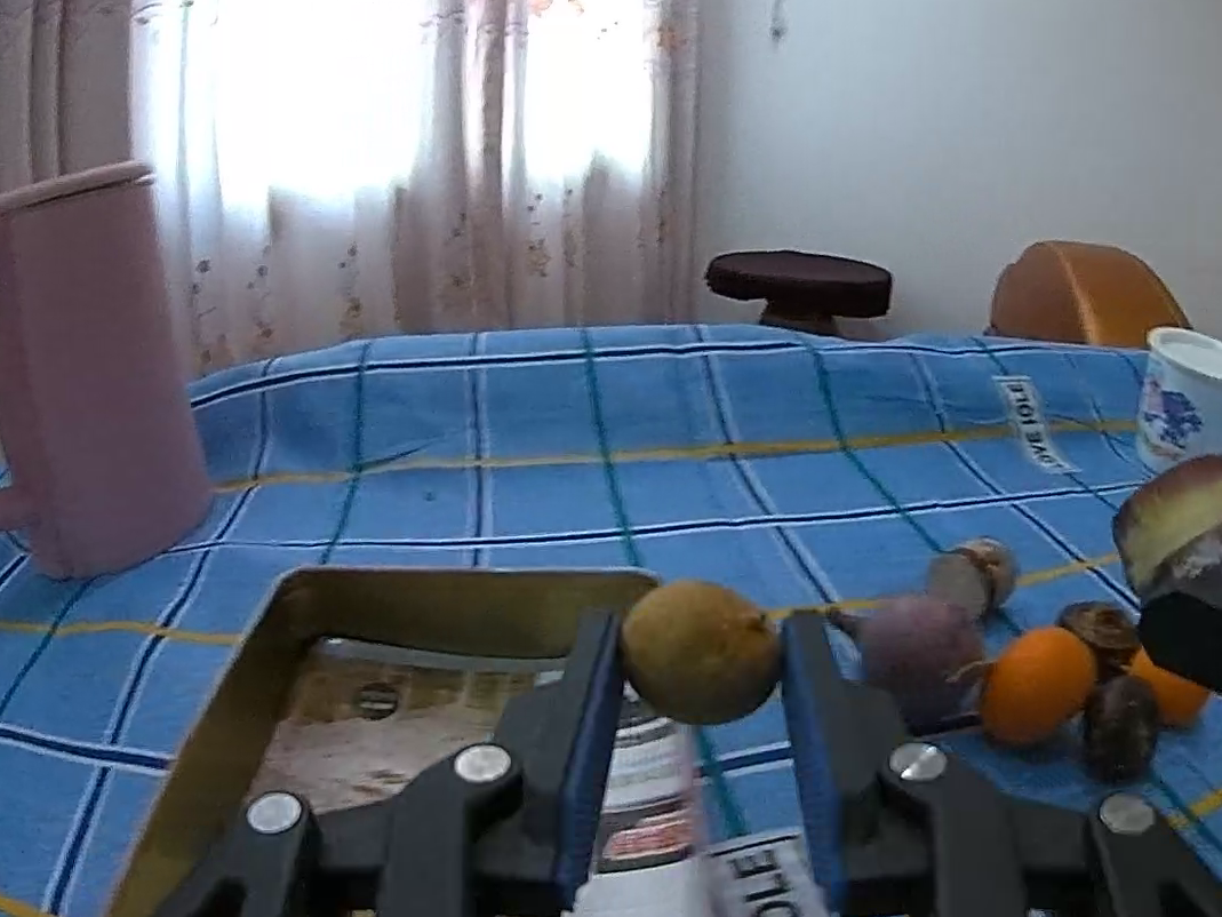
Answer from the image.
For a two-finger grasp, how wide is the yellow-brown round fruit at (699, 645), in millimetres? 25
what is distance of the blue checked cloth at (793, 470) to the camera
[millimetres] 427
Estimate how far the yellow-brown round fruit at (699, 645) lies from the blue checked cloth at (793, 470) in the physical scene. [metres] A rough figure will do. 0.33
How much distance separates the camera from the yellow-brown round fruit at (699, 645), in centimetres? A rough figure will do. 11
